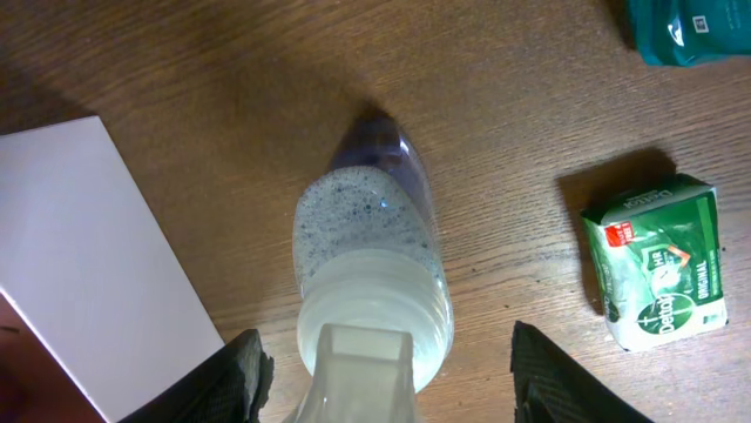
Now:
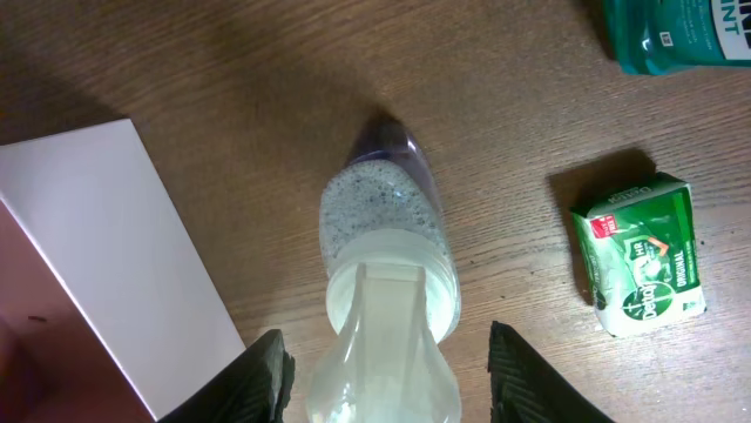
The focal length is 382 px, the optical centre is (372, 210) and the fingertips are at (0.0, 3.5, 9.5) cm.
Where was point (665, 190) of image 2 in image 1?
[688, 195]
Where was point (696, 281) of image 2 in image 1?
[719, 293]
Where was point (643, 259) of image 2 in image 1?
[662, 269]
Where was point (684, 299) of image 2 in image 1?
[705, 311]
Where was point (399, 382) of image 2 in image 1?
out of view
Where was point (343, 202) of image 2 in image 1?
[321, 214]
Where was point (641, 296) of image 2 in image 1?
[658, 309]
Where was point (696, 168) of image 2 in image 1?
[720, 169]
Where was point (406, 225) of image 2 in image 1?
[394, 244]
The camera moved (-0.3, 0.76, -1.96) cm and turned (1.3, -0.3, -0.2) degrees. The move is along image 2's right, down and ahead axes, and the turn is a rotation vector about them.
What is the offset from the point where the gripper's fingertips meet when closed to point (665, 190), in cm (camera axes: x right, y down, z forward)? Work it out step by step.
Same point in image 1: (688, 195)
Lens distortion: small
Without the rotation = (688, 195) rotated by (-1.3, 0.3, 0.2) degrees = (691, 205)
Parallax in x = 691 − 665 = 26 px
Pixels from centre = 691 − 372 = 319 px
Depth = (focal length × move right − pixels from centre × move ahead) ÷ parallax = (382 × (-0.3) − 319 × (-1.96)) ÷ 26 = (-114.6 − (-625.24)) ÷ 26 = 510.64 ÷ 26 = 19.6 cm
Right of the camera ≈ 15.3 cm
Down from the camera ≈ -1.0 cm
Offset = (right, down, depth) − fingertips = (15.3, -1.0, 19.6) − (0.0, 3.5, 9.5) = (15.3, -4.5, 10.1) cm
Is that point where the fingertips would close? no
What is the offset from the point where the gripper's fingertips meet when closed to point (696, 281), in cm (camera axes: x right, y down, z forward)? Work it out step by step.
Same point in image 1: (719, 293)
Lens distortion: small
Without the rotation = (719, 293) rotated by (-1.3, 0.3, 0.2) degrees = (724, 304)
Parallax in x = 724 − 696 = 28 px
Pixels from centre = 724 − 372 = 352 px
Depth = (focal length × move right − pixels from centre × move ahead) ÷ parallax = (382 × (-0.3) − 352 × (-1.96)) ÷ 28 = (-114.6 − (-689.92)) ÷ 28 = 575.32 ÷ 28 = 20.5 cm
Right of the camera ≈ 17.6 cm
Down from the camera ≈ 3.8 cm
Offset = (right, down, depth) − fingertips = (17.6, 3.8, 20.5) − (0.0, 3.5, 9.5) = (17.6, 0.3, 11.0) cm
Is that point where the fingertips would close? no
